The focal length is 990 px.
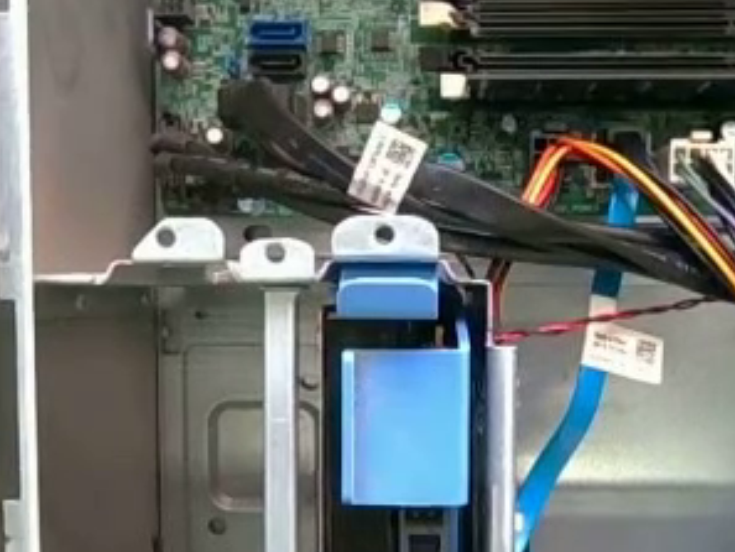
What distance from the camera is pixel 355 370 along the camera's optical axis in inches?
6.33

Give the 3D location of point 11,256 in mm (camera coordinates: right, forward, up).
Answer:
(-56, 155, 3)

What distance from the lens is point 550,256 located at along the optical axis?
0.247 m

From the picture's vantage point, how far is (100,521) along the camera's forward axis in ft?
0.821

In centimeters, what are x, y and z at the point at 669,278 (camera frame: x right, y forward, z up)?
(7.7, 25.1, -0.1)

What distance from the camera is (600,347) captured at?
10.08 inches

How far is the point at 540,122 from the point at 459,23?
0.038 m

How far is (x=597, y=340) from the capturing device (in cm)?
25.6

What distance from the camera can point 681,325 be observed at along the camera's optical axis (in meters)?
0.315

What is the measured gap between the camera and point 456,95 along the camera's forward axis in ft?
0.916

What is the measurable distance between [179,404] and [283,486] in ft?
0.525

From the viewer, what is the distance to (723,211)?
0.830ft

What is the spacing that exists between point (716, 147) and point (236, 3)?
0.147 meters

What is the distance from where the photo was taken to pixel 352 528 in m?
0.165

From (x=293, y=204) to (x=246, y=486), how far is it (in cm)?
11.1

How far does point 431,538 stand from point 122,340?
0.139 m

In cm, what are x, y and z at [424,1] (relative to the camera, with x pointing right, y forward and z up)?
(1.6, 28.4, 7.7)

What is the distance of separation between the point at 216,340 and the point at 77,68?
0.342 ft

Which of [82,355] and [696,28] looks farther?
[696,28]

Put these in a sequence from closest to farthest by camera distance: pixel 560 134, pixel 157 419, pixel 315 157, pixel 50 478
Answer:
1. pixel 50 478
2. pixel 315 157
3. pixel 560 134
4. pixel 157 419

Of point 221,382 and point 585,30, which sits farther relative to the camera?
point 221,382

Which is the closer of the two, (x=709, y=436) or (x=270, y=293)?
(x=270, y=293)

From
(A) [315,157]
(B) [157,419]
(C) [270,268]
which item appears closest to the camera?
(C) [270,268]
